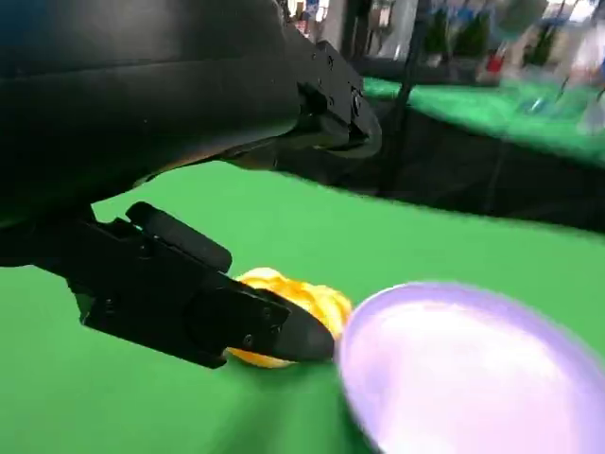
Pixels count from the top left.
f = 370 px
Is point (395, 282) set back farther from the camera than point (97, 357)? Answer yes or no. Yes.
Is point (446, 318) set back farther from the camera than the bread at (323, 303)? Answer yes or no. Yes.
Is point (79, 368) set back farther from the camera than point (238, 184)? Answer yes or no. No.
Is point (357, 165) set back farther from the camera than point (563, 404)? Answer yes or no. Yes.
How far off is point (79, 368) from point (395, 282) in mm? 277mm.
